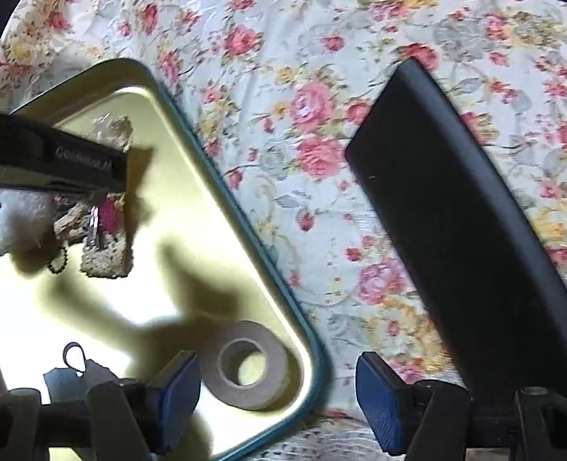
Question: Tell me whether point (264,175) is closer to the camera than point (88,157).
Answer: Nope.

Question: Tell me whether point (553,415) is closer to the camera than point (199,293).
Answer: Yep.

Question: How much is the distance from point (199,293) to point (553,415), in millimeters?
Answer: 232

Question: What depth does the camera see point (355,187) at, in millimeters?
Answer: 240

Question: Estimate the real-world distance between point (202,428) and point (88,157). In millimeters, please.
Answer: 163

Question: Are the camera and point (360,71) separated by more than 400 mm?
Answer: Nope.

